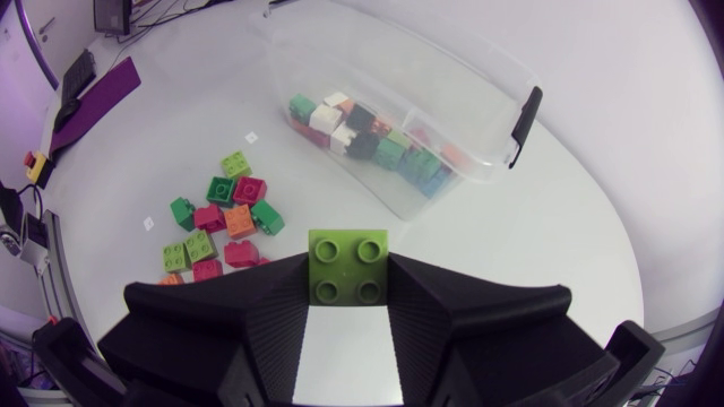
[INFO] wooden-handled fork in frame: no
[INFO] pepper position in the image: not in frame
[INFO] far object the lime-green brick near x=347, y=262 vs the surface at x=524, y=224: the surface at x=524, y=224
